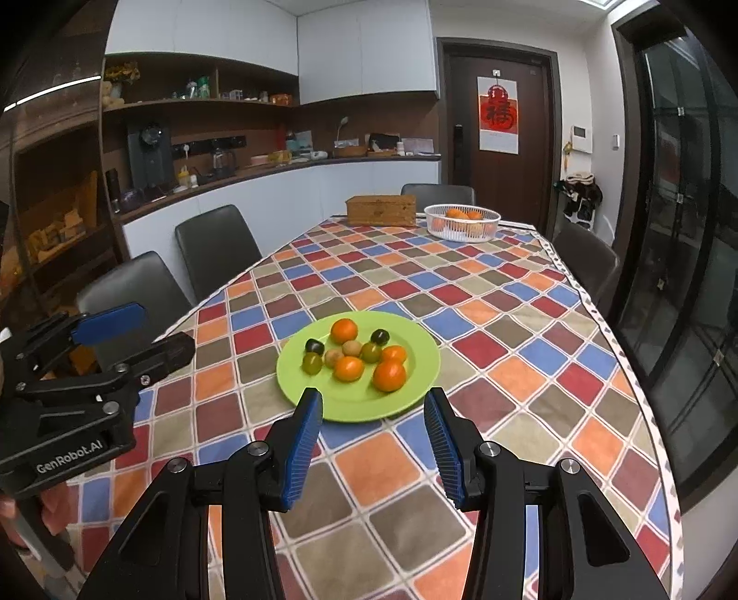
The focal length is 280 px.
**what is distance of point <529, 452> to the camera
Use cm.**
Approx. 25.2 cm

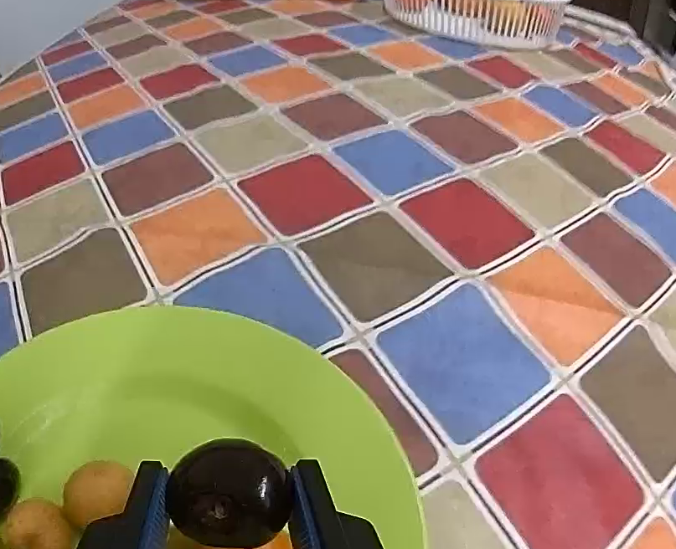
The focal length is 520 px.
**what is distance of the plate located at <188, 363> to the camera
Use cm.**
Approx. 21.3 cm

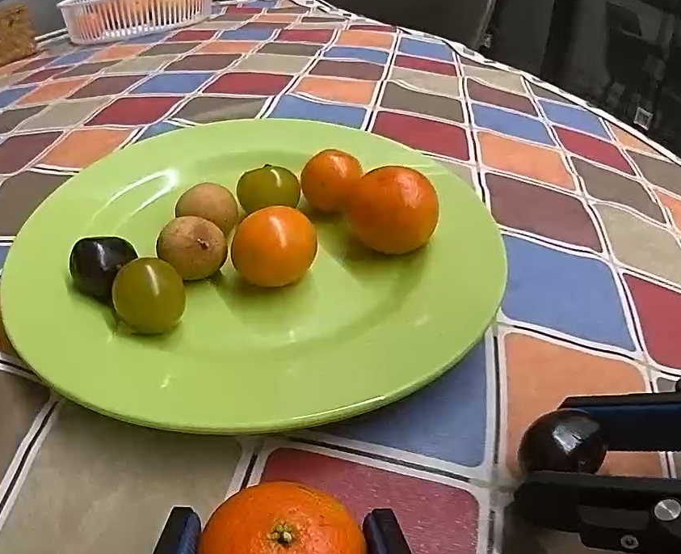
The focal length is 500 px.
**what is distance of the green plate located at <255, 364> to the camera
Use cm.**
Approx. 15.8 cm

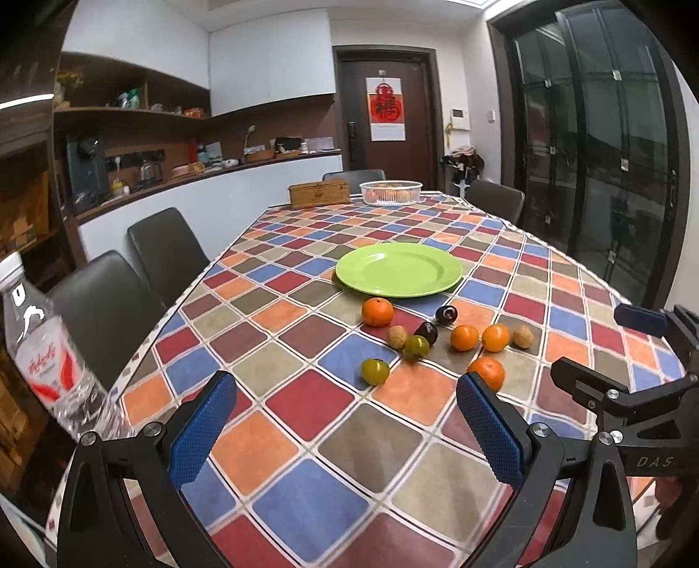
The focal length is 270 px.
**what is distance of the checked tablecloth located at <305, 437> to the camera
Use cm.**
Approx. 21.2 cm

